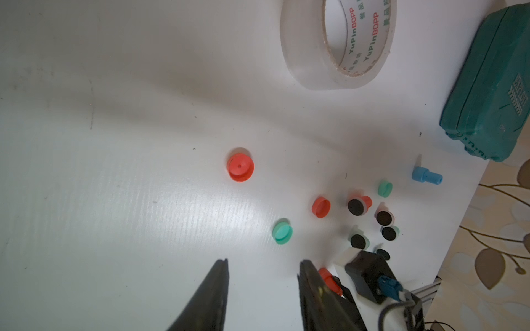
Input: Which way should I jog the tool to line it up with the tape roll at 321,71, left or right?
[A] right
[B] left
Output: A
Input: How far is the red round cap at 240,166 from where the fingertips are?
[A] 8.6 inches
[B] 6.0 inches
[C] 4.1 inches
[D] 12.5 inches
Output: C
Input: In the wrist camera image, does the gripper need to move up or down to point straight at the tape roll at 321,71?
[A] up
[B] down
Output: A
